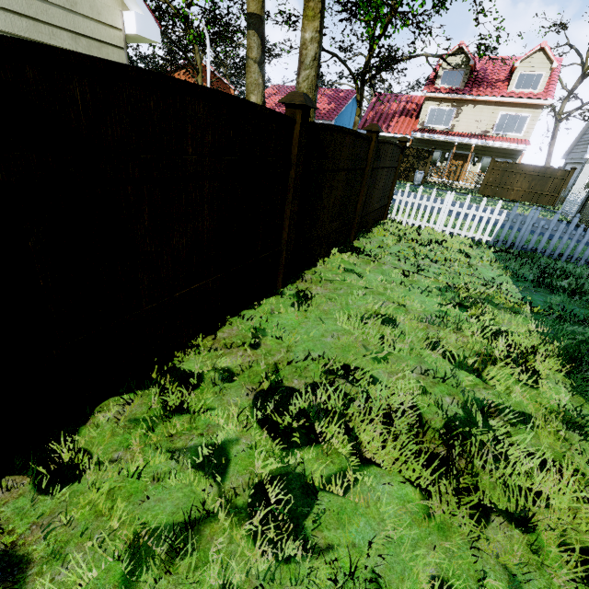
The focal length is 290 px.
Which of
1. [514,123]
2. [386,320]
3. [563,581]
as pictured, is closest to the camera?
[563,581]

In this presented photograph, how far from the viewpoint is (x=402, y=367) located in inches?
109

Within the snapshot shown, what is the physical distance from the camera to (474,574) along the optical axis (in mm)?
1504

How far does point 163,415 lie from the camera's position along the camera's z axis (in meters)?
2.02

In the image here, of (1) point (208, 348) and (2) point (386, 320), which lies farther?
(2) point (386, 320)

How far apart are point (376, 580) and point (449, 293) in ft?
13.3

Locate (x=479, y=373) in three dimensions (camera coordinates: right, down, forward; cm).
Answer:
(181, 77, 288)

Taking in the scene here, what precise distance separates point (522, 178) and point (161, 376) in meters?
25.0

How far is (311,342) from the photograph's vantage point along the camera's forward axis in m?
3.06

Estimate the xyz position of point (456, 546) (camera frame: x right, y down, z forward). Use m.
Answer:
(0.87, 1.36, 1.59)

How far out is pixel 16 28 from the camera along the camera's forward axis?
3.99m

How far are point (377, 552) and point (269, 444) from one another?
2.70ft

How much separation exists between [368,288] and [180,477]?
3.43 m

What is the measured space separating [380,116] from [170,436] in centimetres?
3173

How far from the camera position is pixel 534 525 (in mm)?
1677

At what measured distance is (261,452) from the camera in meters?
1.91

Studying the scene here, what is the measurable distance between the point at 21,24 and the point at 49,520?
6004 mm

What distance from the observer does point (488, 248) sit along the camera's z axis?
7.86 metres

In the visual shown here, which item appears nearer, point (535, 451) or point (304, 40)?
point (535, 451)

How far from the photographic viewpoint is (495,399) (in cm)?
249

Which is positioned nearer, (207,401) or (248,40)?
(207,401)

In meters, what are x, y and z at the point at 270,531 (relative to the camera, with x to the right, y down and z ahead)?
(-0.13, 1.25, 1.56)

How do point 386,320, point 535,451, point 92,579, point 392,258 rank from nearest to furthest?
point 92,579
point 535,451
point 386,320
point 392,258
